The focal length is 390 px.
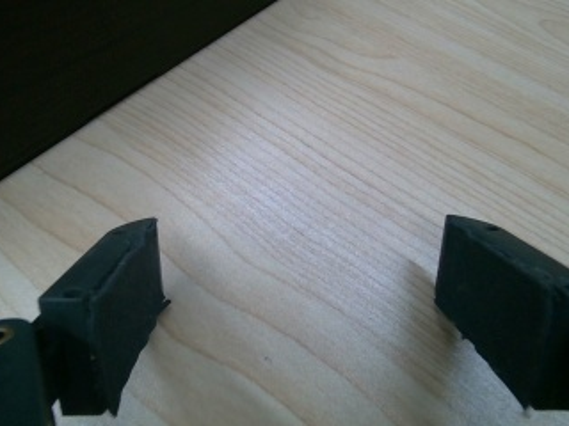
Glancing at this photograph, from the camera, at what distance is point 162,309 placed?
0.10 m

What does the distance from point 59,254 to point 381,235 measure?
0.09m

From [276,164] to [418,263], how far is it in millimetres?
52

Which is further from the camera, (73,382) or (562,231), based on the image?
(562,231)

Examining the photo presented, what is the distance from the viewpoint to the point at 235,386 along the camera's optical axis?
0.09 meters

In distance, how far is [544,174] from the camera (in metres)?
0.13

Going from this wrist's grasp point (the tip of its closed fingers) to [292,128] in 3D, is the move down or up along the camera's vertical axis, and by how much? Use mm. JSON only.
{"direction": "up", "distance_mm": 35}

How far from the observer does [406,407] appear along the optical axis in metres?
0.09

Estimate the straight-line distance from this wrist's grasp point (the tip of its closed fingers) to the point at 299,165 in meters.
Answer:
0.03

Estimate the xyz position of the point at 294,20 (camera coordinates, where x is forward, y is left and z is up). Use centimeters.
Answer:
(16.2, -0.4, 8.1)

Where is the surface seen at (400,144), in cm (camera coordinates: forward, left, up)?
(13.0, -3.8, 2.3)

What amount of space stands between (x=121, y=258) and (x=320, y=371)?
5.5 cm

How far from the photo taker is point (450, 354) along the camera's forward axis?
9.8 centimetres

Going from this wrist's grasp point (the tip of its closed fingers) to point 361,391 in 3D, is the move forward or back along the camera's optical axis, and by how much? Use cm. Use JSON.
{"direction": "back", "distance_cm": 2.0}

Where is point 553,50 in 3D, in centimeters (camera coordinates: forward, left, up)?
(15.7, -10.6, 6.4)

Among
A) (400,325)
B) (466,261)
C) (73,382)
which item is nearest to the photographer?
(73,382)

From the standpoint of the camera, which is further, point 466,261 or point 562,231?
point 562,231

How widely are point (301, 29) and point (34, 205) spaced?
0.393 ft

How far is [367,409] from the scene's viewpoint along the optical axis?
0.09 meters

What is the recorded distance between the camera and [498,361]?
0.236 ft

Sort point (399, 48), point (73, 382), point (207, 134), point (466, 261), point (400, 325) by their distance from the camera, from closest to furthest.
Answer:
point (73, 382)
point (466, 261)
point (400, 325)
point (207, 134)
point (399, 48)

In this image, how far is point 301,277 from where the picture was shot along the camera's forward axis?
10.6 cm

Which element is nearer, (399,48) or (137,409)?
(137,409)

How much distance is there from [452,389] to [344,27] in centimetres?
13.7

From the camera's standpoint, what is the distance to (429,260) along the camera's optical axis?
0.361 feet

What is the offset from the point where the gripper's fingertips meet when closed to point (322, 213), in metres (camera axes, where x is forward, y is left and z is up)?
(0.003, -0.008, 0.006)

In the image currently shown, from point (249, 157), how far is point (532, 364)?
0.09m
